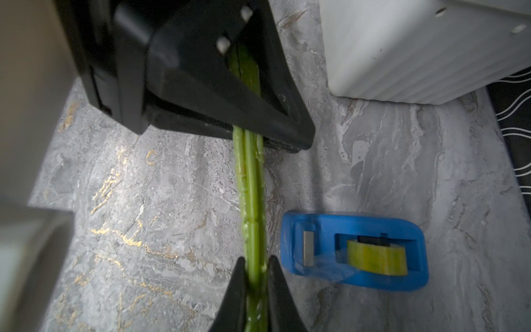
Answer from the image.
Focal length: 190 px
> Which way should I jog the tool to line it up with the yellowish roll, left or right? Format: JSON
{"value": "right"}
